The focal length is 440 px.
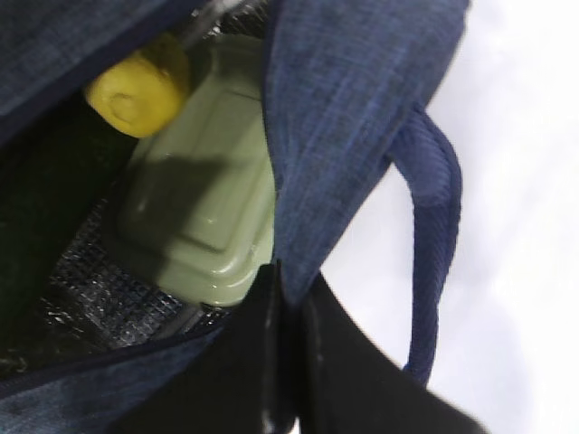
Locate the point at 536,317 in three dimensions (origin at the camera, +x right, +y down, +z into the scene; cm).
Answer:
(18.4, 8.8, 33.8)

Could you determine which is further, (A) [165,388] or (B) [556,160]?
(B) [556,160]

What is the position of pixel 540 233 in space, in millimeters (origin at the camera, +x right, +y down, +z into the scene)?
(193, 26, 347)

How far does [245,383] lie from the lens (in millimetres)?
68

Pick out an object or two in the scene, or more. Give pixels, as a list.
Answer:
- lunch box (204,207)
- lemon (136,89)

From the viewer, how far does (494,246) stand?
34.7cm

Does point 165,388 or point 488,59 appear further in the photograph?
point 488,59

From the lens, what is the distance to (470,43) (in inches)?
14.47

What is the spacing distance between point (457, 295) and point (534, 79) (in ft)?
0.61

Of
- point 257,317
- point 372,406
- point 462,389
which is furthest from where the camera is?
point 462,389

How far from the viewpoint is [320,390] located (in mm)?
66

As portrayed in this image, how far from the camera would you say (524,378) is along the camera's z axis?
1.088 ft

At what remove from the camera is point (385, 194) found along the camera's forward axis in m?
0.35

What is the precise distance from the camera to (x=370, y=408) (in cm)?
6.0

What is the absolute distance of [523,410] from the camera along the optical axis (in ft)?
1.08

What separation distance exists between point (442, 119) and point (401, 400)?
12.97 inches

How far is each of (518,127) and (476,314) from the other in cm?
15.2

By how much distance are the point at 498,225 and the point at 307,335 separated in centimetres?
30.9
